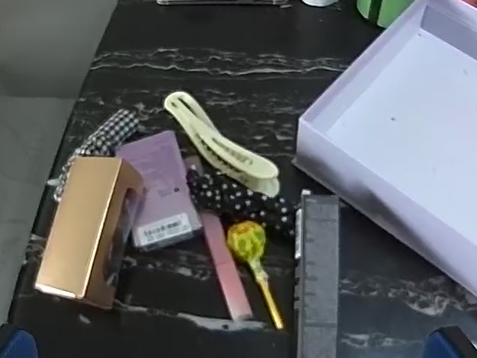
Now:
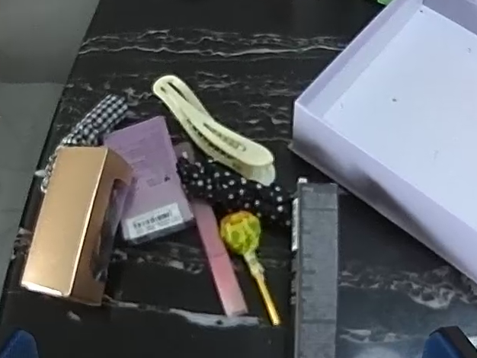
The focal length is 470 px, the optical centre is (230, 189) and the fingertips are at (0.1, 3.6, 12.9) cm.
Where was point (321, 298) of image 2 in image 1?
[323, 304]
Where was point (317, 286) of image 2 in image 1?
[320, 292]
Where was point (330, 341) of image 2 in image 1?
[331, 344]
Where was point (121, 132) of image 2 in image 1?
[133, 144]
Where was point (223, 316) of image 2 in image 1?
[229, 320]
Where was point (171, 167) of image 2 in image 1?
[181, 179]
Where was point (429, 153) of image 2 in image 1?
[425, 169]
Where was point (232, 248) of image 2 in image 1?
[238, 256]
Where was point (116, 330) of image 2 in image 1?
[124, 333]
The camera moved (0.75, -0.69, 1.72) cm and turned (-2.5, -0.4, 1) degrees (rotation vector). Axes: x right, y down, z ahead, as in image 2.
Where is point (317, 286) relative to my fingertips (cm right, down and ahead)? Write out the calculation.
Same point in image 1: (320, 292)
Lens distortion: small
Without the rotation = (320, 292) rotated by (2.5, 0.4, -1) degrees = (324, 269)
Parallax in y = 269 - 286 = -17 px
Pixels from centre = 269 - 189 = 80 px
Depth = (focal length * move down - pixels from centre * move ahead) / parallax = (470 * (-0.69) - 80 * 1.72) / (-17) = (-324.3 - 137.6) / (-17) = -461.9 / (-17) = 27.2 cm
Right of the camera ≈ 5.2 cm
Down from the camera ≈ 5.7 cm
From the fingertips = (right, down, depth) - fingertips = (5.2, 5.7, 27.2) - (0.1, 3.6, 12.9) = (5.1, 2.1, 14.3) cm
Would closing now pinch that exact spot? no
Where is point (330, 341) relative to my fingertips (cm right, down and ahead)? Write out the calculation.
Same point in image 1: (331, 344)
Lens distortion: large, but it mostly cancels out here
Without the rotation = (331, 344) rotated by (2.5, 0.4, -1) degrees = (336, 320)
Parallax in y = 320 - 341 = -21 px
Pixels from centre = 320 - 189 = 131 px
Depth = (focal length * move down - pixels from centre * move ahead) / parallax = (470 * (-0.69) - 131 * 1.72) / (-21) = (-324.3 - 225.32) / (-21) = -549.62 / (-21) = 26.2 cm
Right of the camera ≈ 5.8 cm
Down from the camera ≈ 8.9 cm
From the fingertips = (right, down, depth) - fingertips = (5.8, 8.9, 26.2) - (0.1, 3.6, 12.9) = (5.7, 5.3, 13.3) cm
Would closing now pinch that exact spot? no
